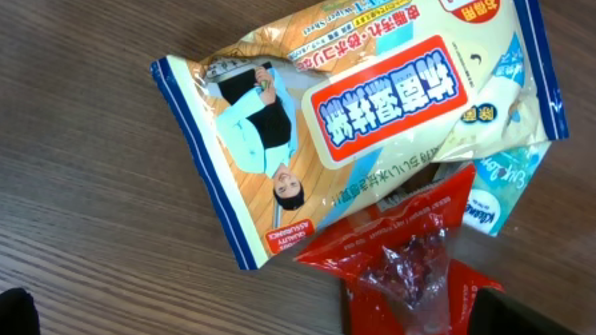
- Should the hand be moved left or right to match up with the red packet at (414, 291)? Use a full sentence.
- Horizontally, the red packet at (414, 291) is offset from the gripper to the right.
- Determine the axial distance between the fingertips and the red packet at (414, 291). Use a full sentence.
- Measured along the approach axis, the fingertips are short of the red packet at (414, 291) by 116 millimeters.
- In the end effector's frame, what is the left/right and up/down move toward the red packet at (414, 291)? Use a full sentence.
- In gripper coordinates, pointing the fingers straight at the red packet at (414, 291) calls for a shift of 91 millimeters to the right and 103 millimeters down.
